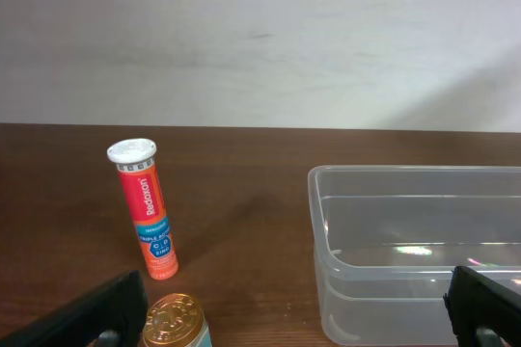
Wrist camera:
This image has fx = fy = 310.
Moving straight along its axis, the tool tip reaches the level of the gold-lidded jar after 71 mm.
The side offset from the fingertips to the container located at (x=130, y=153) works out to 128 mm left.
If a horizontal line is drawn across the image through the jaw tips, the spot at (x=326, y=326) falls below it.
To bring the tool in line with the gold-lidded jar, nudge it left.
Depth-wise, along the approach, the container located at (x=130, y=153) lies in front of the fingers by 147 mm.
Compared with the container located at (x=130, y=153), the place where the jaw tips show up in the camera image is lower.
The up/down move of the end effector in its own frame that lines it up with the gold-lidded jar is 109 mm down.
